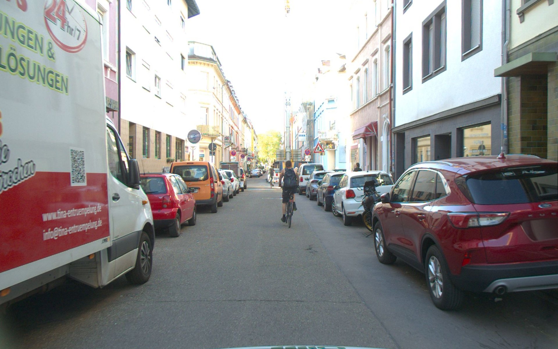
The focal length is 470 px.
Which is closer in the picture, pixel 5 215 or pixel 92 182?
pixel 5 215

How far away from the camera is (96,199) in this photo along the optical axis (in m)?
4.55

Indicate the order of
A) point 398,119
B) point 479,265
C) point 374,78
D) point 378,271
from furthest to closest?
point 374,78 > point 398,119 > point 378,271 > point 479,265

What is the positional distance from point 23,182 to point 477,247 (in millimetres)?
4193

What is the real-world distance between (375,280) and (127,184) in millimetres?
3670

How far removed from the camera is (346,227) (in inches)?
514

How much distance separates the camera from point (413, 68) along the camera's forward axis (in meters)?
19.1

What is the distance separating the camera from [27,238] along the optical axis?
3.26 m

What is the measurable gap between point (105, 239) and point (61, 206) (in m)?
0.97

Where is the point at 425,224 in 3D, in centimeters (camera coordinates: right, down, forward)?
(178, 63, 590)

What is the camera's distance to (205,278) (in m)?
6.90

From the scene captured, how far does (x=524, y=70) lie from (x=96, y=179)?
9582 mm

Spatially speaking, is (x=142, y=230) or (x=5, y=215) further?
(x=142, y=230)

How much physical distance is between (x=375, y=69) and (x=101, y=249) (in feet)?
79.2

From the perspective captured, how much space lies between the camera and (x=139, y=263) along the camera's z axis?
20.1 feet

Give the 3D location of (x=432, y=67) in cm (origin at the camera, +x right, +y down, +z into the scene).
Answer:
(558, -374, 1761)

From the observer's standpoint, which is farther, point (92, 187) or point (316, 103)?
point (316, 103)

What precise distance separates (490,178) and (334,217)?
34.9 feet

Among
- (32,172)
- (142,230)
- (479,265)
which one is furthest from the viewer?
(142,230)

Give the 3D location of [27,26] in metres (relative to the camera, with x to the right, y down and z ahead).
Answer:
(-1.87, -1.01, 3.42)

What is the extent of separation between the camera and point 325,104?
164ft

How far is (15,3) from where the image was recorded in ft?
10.8

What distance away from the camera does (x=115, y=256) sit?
17.1 feet
